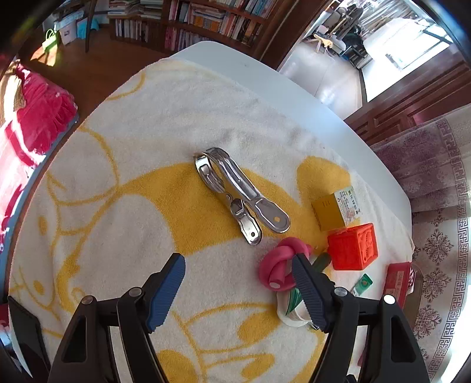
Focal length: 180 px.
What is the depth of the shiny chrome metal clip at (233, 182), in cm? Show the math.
True span: about 9.1 cm
Edge pixels: (209, 148), (266, 226)
Span in the image = sqrt((266 - 209)^2 + (226 - 148)^2) = 97 px
Depth = focal length * true span / span in the image = 180 * 9.1 / 97 = 16.9 cm
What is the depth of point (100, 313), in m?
0.055
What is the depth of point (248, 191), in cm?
16.2
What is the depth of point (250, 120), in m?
0.236
